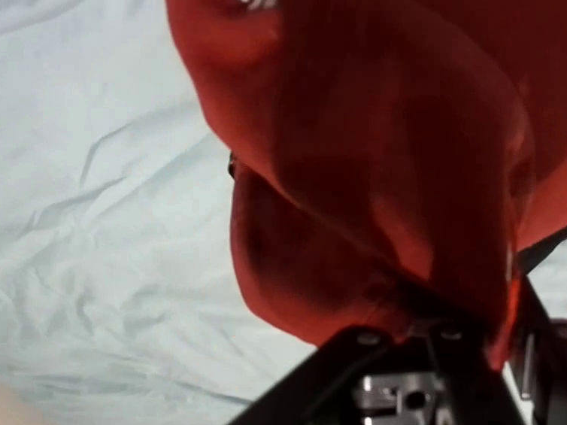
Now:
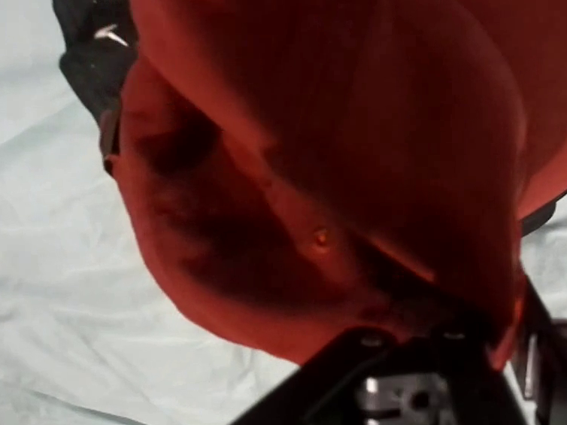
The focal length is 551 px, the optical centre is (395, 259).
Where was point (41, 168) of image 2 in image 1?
[187, 189]
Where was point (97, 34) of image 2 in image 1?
hidden
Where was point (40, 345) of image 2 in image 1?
[187, 342]
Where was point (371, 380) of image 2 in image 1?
moved
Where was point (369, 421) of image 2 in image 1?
on the gripper
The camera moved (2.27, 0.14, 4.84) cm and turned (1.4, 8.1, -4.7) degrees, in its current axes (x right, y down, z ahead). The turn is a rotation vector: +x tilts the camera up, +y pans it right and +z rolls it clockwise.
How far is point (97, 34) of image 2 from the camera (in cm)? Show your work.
Match in image 1: hidden, so can't triangulate
Estimated depth ≈ 23.5 cm
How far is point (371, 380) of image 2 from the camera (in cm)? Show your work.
Match in image 1: it moved, so can't triangulate
Estimated depth ≈ 11.1 cm
